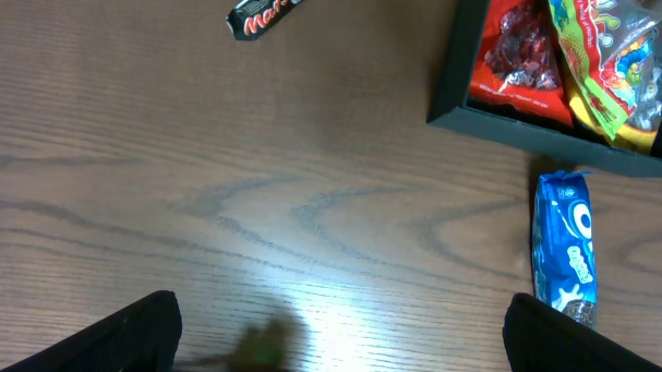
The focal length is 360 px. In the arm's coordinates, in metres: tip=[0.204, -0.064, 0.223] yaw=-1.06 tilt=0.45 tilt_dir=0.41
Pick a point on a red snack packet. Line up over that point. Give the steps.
Red snack packet: at (517, 81)
Where the gripper would land: (326, 220)
Gap right in the picture ≈ 0.156 m
Gap up in the picture ≈ 0.120 m
Picture right, in the arm's axes = (cos(yaw), sin(yaw)) = (cos(-1.06), sin(-1.06)) = (0.489, -0.872)
Picture up, in the arm's axes = (-sin(yaw), cos(yaw)) = (0.872, 0.489)
Move = gap right × picture right + gap up × picture up = 0.156 × (0.489, -0.872) + 0.120 × (0.872, 0.489) = (0.181, -0.077) m
Target = tip + move = (0.204, -0.064) + (0.181, -0.077) = (0.385, -0.141) m
Distance to move = √(0.181² + (-0.077)²) = 0.197 m
Lined up before the move (within 0.02 m)? 0.197 ≥ 0.02, so no
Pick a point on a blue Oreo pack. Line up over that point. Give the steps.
Blue Oreo pack: at (563, 249)
Where the gripper would land: (326, 220)
Gap right in the picture ≈ 0.201 m
Gap up in the picture ≈ -0.019 m
Picture right, in the arm's axes = (cos(yaw), sin(yaw)) = (cos(-1.06), sin(-1.06)) = (0.489, -0.872)
Picture up, in the arm's axes = (-sin(yaw), cos(yaw)) = (0.872, 0.489)
Move = gap right × picture right + gap up × picture up = 0.201 × (0.489, -0.872) + (-0.019) × (0.872, 0.489) = (0.082, -0.185) m
Target = tip + move = (0.204, -0.064) + (0.082, -0.185) = (0.286, -0.249) m
Distance to move = √(0.082² + (-0.185)²) = 0.202 m
Lined up before the move (within 0.02 m)? 0.202 ≥ 0.02, so no
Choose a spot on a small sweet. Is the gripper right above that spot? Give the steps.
Small sweet: at (261, 12)
Where the gripper would land: (326, 220)
Gap right in the picture ≈ -0.057 m
Gap up in the picture ≈ 0.180 m
Picture right, in the arm's axes = (cos(yaw), sin(yaw)) = (cos(-1.06), sin(-1.06)) = (0.489, -0.872)
Picture up, in the arm's axes = (-sin(yaw), cos(yaw)) = (0.872, 0.489)
Move = gap right × picture right + gap up × picture up = -0.057 × (0.489, -0.872) + 0.180 × (0.872, 0.489) = (0.129, 0.138) m
Target = tip + move = (0.204, -0.064) + (0.129, 0.138) = (0.333, 0.074) m
Distance to move = √(0.129² + 0.138²) = 0.189 m
Lined up (within 0.02 m)? 0.189 ≥ 0.02, so no
